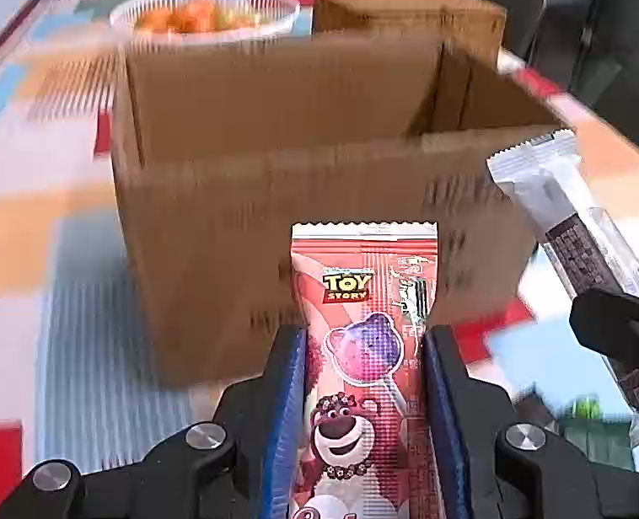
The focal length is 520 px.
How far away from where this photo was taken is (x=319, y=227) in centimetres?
13.4

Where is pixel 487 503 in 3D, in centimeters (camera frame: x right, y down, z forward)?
(2.4, 3.7, 6.8)

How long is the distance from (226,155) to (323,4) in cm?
40.2

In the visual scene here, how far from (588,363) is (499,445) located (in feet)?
0.961

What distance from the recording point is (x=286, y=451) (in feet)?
0.298

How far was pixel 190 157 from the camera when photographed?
13.69 inches

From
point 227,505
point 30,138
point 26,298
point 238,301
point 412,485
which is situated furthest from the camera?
point 30,138

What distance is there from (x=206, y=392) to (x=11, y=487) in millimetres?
134

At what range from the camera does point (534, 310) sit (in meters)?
0.356

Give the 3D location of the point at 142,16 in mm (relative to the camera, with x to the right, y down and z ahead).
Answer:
(-263, -341, 656)

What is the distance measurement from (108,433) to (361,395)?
0.215 m

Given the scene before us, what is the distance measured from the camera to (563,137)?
17.0 centimetres

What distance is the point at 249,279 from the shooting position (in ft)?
0.805

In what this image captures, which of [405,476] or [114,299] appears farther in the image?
[114,299]

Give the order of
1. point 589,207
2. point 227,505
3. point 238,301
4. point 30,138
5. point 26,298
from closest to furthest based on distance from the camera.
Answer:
1. point 227,505
2. point 589,207
3. point 238,301
4. point 26,298
5. point 30,138

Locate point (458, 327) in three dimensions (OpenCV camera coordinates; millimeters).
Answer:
(93, 47, 343)

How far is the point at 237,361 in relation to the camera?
28.7cm

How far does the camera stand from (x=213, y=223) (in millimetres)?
216

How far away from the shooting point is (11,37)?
0.765 m

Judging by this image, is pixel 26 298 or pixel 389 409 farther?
pixel 26 298

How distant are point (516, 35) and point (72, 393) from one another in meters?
0.849

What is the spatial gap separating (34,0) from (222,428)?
49.98 inches

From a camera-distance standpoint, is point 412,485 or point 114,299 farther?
point 114,299
